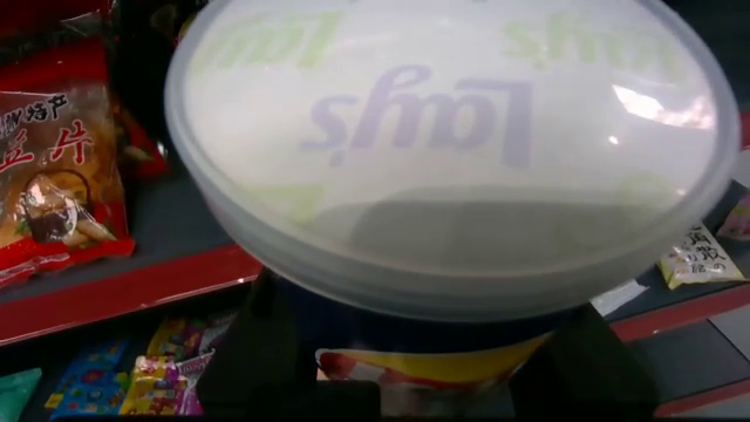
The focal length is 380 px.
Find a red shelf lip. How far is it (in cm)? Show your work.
Pixel: (206, 271)
Edges: (123, 275), (132, 311)
Size in the image = √((132 − 123)² + (311 − 275)²) = 37 px
Real size ≈ 3.7 cm
Distance from the camera = focal length × real size ÷ size in the image = 380 × 3.7 ÷ 37 = 38.0 cm
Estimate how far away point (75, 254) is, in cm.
37.7
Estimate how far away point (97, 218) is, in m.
0.378
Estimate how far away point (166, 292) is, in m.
0.364
